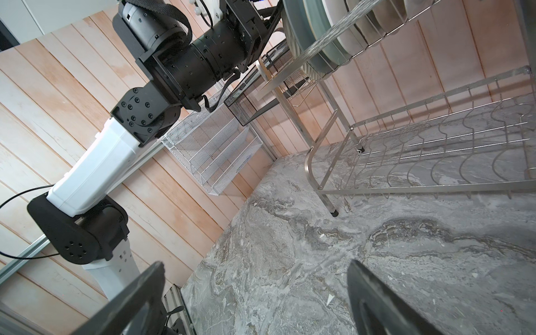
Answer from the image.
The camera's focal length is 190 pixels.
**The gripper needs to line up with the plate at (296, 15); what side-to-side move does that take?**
Right 2.0 in

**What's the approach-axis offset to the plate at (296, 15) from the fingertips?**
9.7 in

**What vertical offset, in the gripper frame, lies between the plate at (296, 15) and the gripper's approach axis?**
Up 5.6 in

